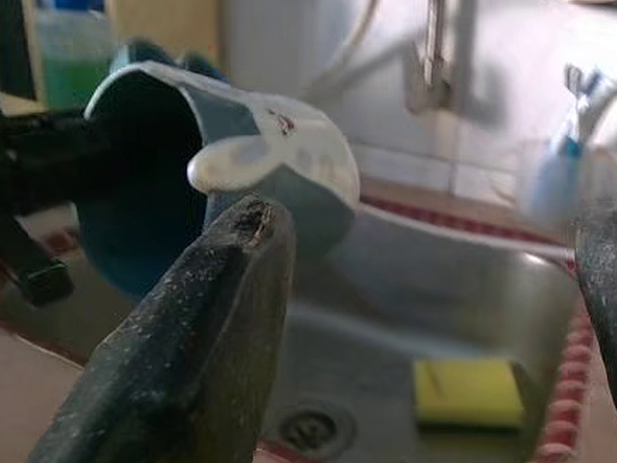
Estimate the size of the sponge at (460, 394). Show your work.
Actual span ≈ 9.5 cm
Edge pixels: (415, 394), (519, 394)
Apparent span = 519 - 415 = 104 px
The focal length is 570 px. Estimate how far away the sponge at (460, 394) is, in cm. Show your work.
Distance = focal length · actual span / apparent span = 570 · 9.5 / 104 = 52.1 cm
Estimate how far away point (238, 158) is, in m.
0.20
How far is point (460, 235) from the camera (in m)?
0.55
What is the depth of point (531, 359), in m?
0.53
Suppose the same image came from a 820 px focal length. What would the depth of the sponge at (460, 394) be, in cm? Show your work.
Distance = focal length · actual span / apparent span = 820 · 9.5 / 104 = 74.9 cm
